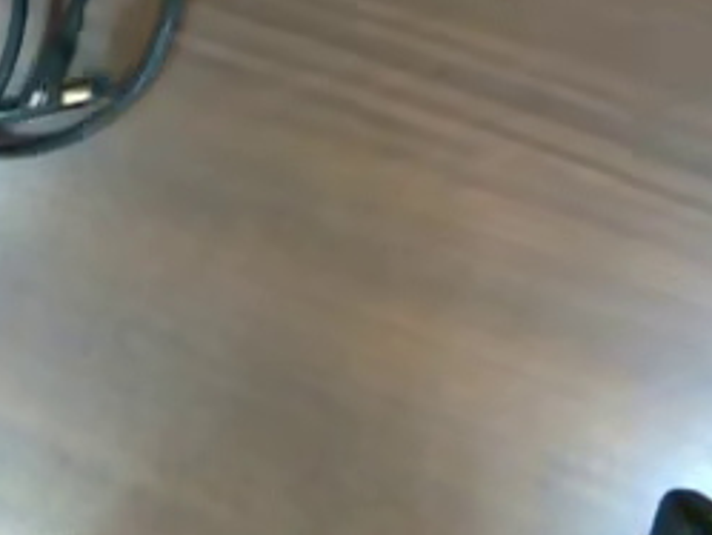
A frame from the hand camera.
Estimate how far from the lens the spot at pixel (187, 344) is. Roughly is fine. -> 14 in
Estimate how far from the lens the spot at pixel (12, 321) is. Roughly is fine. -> 14 in
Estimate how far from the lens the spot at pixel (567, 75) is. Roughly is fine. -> 11 in
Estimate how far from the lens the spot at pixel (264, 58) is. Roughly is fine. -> 12 in
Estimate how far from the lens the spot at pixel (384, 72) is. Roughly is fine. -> 12 in
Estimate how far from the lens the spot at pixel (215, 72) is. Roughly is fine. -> 12 in
